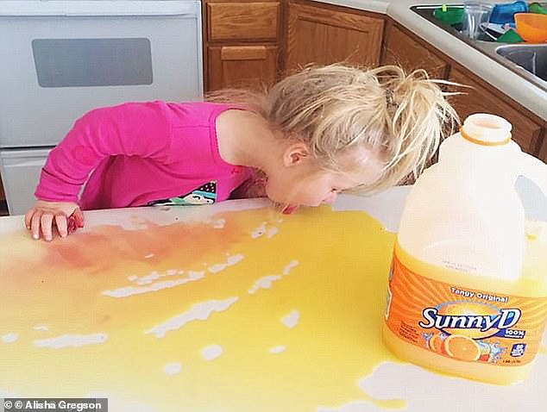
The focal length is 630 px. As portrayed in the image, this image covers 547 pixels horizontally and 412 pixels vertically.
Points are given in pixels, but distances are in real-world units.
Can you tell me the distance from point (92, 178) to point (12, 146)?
3.82 feet

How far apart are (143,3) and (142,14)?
34mm

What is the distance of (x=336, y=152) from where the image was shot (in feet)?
2.53

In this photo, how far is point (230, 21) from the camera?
208 centimetres

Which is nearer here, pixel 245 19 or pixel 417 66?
pixel 417 66

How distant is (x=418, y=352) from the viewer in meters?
0.64

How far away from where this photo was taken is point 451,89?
4.93 feet

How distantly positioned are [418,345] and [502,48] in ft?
3.49

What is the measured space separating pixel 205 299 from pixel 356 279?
185mm

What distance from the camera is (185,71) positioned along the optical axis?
210cm

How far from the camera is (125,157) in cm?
105

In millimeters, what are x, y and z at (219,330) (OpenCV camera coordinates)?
(-57, 132, 666)

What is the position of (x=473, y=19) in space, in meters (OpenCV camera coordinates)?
(0.54, -0.50, 1.68)

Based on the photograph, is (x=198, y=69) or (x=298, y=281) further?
(x=198, y=69)

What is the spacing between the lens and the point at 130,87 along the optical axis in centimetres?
210

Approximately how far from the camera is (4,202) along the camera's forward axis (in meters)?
2.29

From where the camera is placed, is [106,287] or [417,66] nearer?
[106,287]

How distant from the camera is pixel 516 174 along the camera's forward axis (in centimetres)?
56

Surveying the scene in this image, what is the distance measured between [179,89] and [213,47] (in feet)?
0.59

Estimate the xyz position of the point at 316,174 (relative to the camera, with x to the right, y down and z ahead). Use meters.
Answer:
(0.06, -0.04, 0.82)

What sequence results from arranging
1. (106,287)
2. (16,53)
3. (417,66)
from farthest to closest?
(16,53)
(417,66)
(106,287)

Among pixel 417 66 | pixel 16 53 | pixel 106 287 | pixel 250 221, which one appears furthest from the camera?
pixel 16 53

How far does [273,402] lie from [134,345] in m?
0.16
